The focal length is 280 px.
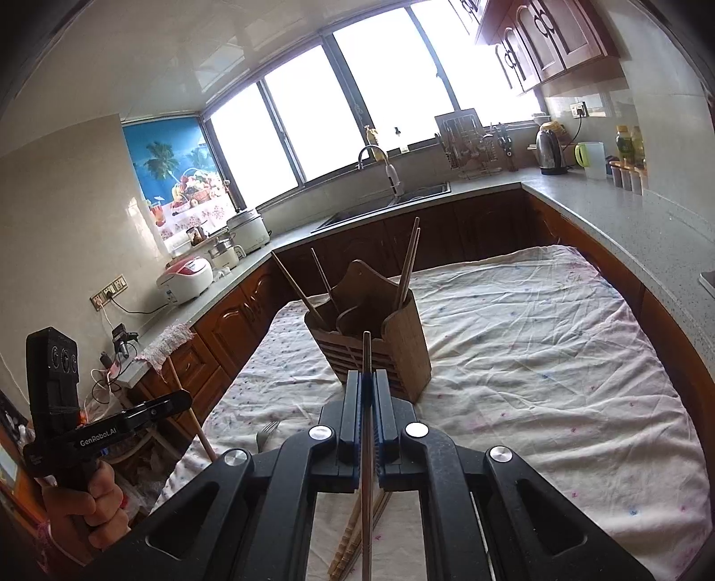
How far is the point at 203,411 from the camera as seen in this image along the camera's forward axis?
100.3cm

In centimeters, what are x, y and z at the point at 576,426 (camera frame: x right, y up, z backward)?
(24.0, -13.4, -21.8)

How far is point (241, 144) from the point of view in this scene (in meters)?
1.980

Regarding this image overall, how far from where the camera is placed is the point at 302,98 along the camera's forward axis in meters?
1.682

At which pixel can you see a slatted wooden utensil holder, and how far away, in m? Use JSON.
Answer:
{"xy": [384, 338], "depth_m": 0.302}

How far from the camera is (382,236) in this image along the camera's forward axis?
137.2 centimetres

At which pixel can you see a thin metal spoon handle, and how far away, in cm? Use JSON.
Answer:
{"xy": [366, 357], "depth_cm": 13.7}

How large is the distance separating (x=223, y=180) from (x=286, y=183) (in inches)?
25.46

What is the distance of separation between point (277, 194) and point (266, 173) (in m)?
0.227

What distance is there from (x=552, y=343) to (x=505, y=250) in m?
1.032

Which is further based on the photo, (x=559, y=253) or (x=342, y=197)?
(x=342, y=197)

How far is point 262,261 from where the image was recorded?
1.514 metres

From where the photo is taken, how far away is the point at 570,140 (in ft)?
3.295

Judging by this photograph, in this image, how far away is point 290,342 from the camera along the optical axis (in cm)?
63.0

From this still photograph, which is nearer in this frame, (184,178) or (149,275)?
(149,275)

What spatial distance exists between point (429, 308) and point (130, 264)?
165.4cm

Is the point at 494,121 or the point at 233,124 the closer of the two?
the point at 494,121

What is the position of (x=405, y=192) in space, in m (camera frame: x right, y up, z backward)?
(0.271, 0.731, -1.651)

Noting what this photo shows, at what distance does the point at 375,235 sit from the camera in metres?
1.381
